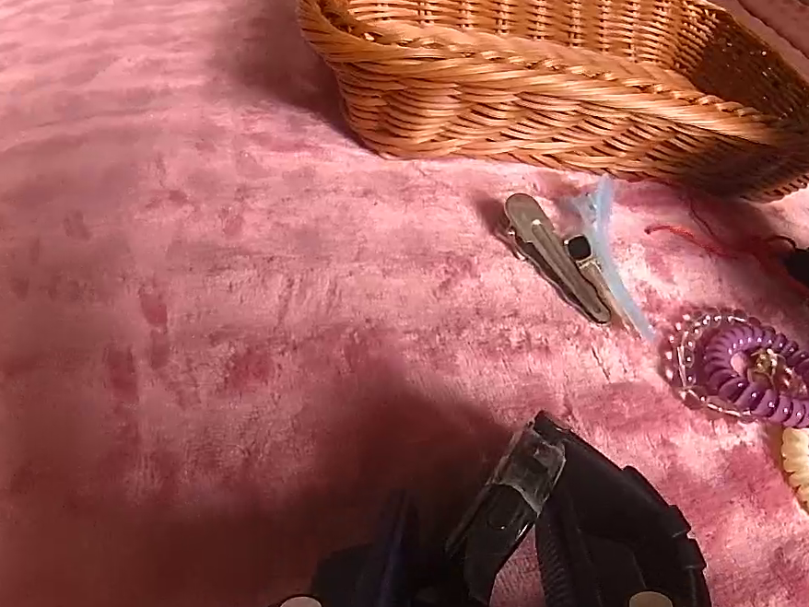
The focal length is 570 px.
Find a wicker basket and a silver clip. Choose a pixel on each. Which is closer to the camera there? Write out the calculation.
Wicker basket: at (506, 29), depth ≈ 30.4 cm
Silver clip: at (532, 236), depth ≈ 19.2 cm
Comparison: 19.2 < 30.4
Answer: silver clip
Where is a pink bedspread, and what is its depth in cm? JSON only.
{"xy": [97, 336], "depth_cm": 13.4}
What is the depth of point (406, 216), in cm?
19.3
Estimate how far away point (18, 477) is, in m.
0.10
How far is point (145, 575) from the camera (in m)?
0.10
